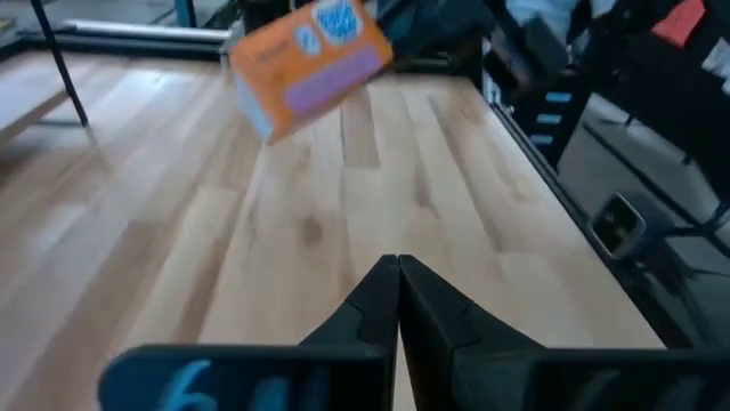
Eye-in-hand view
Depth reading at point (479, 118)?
534 mm

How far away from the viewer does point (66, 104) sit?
456 mm

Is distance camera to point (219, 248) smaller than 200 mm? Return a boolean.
False

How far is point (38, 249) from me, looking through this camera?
280 mm

